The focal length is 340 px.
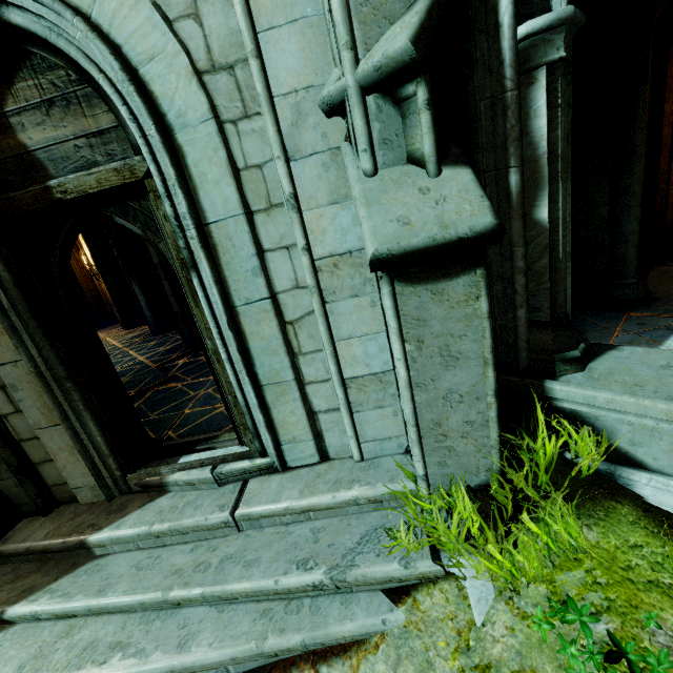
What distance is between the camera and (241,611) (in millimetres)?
2426

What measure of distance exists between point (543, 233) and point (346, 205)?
136cm

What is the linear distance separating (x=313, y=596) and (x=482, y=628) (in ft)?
3.65

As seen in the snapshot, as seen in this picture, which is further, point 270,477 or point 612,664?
point 270,477

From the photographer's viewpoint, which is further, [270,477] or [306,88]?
[270,477]

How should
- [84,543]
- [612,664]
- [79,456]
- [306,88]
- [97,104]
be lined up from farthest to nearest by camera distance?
1. [79,456]
2. [84,543]
3. [97,104]
4. [306,88]
5. [612,664]

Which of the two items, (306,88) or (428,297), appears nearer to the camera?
(428,297)

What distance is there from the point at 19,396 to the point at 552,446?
4366 mm

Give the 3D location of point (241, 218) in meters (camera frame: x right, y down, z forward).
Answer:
(-0.70, -0.87, 2.47)

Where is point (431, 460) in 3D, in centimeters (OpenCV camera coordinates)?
(66, 85, 233)

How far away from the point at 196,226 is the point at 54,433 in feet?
8.09

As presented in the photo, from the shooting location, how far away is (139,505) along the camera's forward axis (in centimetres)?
328

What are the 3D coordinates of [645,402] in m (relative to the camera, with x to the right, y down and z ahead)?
(1.85, 0.39, 2.02)

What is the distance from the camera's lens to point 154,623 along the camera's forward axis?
8.18 feet

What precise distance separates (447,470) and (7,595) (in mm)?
3812

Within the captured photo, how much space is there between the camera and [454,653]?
1947mm

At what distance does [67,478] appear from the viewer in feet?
10.9

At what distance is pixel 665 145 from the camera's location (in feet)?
17.4

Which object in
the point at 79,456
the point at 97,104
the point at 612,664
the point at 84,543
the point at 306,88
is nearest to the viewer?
the point at 612,664

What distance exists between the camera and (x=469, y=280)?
1897 millimetres

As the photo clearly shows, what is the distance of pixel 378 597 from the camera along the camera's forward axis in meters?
2.30

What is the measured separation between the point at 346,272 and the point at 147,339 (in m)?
8.70

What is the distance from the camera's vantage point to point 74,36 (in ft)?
6.91
